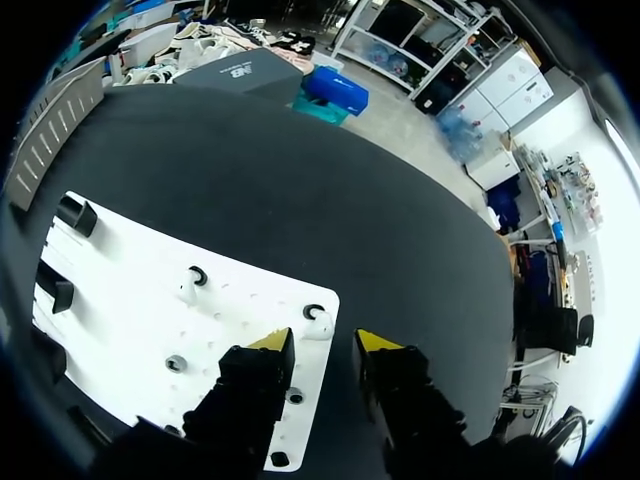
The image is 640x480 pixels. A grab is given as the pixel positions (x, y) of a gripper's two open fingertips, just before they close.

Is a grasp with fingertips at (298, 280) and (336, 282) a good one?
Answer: No

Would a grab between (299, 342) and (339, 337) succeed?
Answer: No

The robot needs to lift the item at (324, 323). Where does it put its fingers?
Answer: [[298, 322], [338, 319]]

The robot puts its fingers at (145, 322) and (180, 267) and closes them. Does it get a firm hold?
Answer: No

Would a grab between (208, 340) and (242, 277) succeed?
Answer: No

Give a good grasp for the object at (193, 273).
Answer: [[173, 269], [212, 301]]

